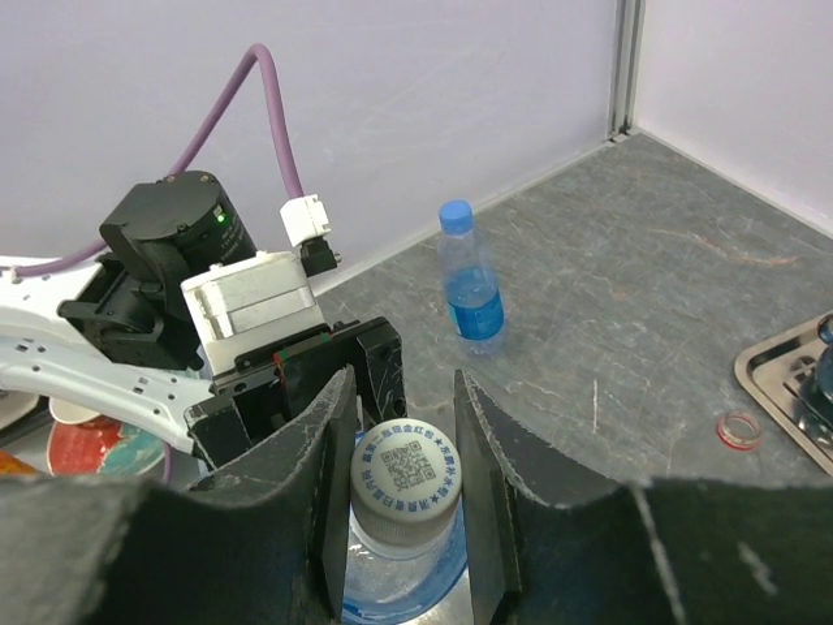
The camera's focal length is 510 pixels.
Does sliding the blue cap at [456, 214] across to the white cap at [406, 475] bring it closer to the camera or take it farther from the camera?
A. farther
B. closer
B.
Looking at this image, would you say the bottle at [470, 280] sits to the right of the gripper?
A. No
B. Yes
B.
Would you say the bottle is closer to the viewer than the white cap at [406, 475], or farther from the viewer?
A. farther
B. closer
A.
